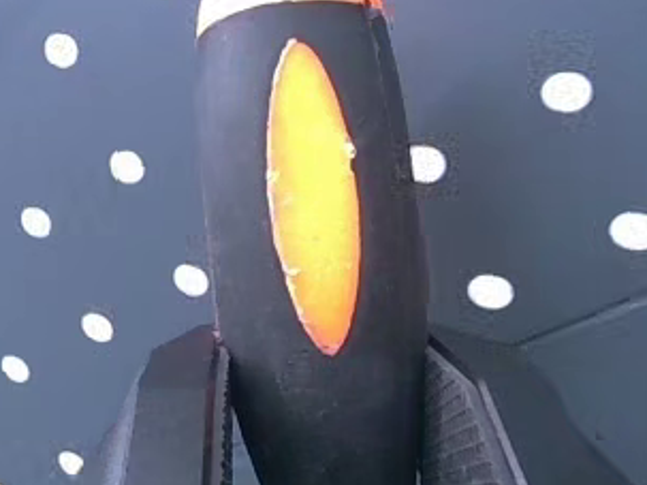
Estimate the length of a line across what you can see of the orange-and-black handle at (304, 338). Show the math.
True size ≈ 2.0 cm
Edges: (228, 347), (425, 326)
Apparent size = √((425 - 228)² + (347 - 326)²) = 198 px
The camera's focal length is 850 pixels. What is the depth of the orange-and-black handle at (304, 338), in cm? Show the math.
Depth = focal length · true size / apparent size = 850 · 2.0 / 198 = 8.6 cm
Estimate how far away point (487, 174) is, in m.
0.14
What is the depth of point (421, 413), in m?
0.09
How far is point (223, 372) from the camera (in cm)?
8.3
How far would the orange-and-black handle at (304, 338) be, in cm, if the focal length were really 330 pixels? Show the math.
Depth = focal length · true size / apparent size = 330 · 2.0 / 198 = 3.3 cm
